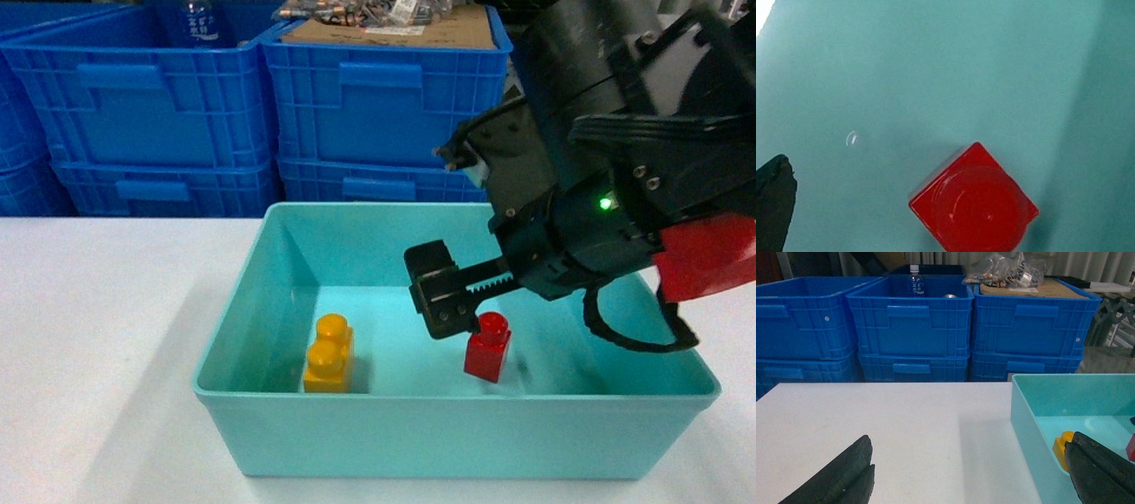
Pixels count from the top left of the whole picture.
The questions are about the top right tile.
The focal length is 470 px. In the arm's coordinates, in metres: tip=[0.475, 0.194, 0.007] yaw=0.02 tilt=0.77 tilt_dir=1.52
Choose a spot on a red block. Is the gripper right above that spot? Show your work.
Red block: at (973, 209)
Spot straight below the gripper: (964, 183)
Gap right in the picture ≈ 0.002 m
Gap up in the picture ≈ -0.006 m
Picture right, in the arm's axes = (cos(yaw), sin(yaw)) = (cos(0.02), sin(0.02)) = (1.000, 0.020)
Picture up, in the arm's axes = (-sin(yaw), cos(yaw)) = (-0.020, 1.000)
Move = gap right × picture right + gap up × picture up = 0.002 × (1.000, 0.020) + (-0.006) × (-0.020, 1.000) = (0.002, -0.006) m
Target = tip + move = (0.475, 0.194) + (0.002, -0.006) = (0.477, 0.188) m
Length of the move = √(0.002² + (-0.006)²) = 0.006 m
Lined up (within 0.02 m)? 0.006 < 0.02, so yes
